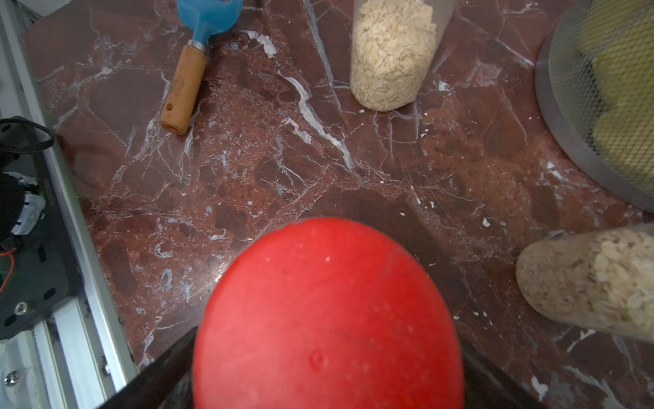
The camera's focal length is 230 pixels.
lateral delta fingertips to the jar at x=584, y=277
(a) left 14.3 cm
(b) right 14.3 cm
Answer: b
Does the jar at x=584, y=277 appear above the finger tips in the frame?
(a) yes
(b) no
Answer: a
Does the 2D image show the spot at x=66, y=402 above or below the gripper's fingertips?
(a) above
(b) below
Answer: b
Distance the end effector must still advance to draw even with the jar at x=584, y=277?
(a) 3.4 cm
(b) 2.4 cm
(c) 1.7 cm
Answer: a
